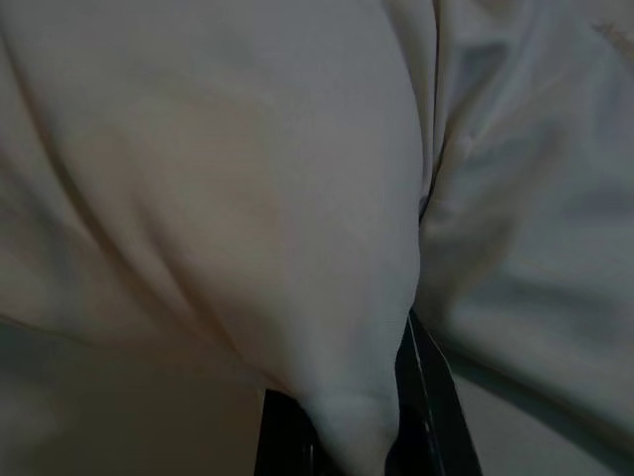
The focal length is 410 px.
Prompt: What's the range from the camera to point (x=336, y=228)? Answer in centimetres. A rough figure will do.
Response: Approximately 6 centimetres

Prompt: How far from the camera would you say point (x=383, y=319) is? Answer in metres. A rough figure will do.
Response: Approximately 0.06 metres

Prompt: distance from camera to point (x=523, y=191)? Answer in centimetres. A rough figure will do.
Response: Approximately 9 centimetres

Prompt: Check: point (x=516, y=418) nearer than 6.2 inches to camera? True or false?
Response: True

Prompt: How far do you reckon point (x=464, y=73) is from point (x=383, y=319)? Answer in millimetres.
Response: Approximately 69 millimetres

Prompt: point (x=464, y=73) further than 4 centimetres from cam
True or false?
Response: True

